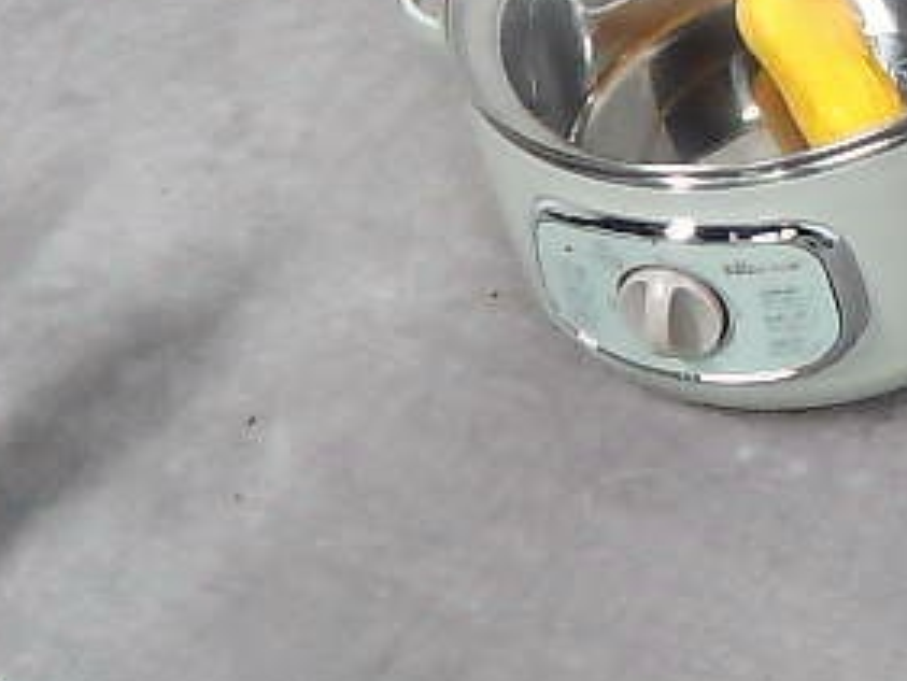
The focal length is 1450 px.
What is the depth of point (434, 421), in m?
0.607
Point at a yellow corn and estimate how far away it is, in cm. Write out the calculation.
Location: (824, 43)
Opposite edges: (765, 76), (858, 25)
Size in the image = √((858 − 765)² + (76 − 25)²) = 106 px
True size ≈ 4.0 cm
Depth = focal length × true size ÷ size in the image = 1450 × 4.0 ÷ 106 = 54.7 cm
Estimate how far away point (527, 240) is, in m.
0.529
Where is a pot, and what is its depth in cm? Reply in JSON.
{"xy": [785, 230], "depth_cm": 46.0}
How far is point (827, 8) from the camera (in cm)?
55.4
